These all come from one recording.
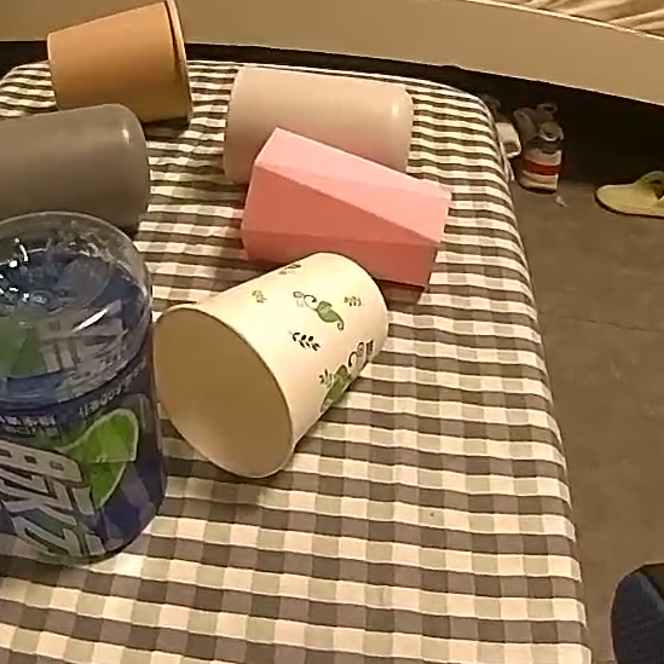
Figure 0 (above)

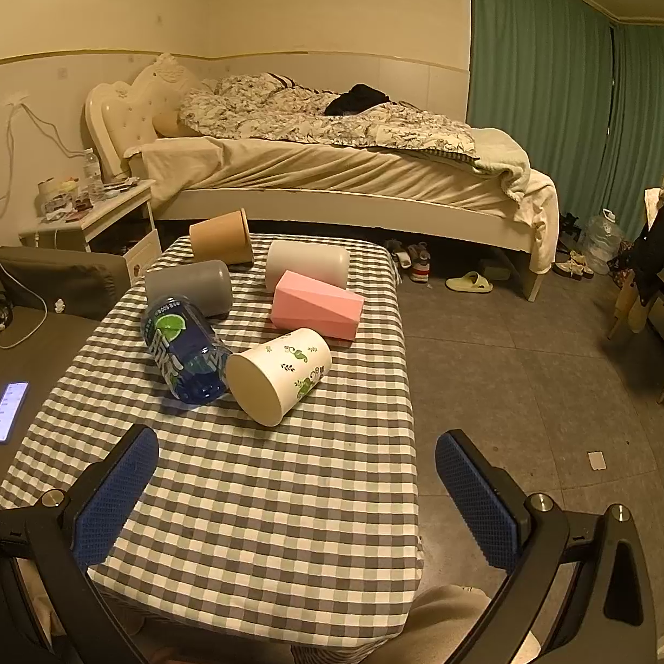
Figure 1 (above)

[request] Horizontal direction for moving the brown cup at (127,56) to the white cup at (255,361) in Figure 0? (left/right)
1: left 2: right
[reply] 2
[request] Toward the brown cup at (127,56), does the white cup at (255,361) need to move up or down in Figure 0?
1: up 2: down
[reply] 1
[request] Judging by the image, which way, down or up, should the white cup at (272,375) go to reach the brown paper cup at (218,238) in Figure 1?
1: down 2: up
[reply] 2
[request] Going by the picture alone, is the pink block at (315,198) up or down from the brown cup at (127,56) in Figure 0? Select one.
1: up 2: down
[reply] 2
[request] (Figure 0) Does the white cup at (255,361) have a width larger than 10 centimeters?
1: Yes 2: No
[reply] 2
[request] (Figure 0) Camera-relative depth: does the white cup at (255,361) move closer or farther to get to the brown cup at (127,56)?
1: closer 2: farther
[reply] 2
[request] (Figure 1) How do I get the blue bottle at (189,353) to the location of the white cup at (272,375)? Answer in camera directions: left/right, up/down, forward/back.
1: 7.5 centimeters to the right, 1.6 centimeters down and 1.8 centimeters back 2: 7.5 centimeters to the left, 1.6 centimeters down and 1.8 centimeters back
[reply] 1
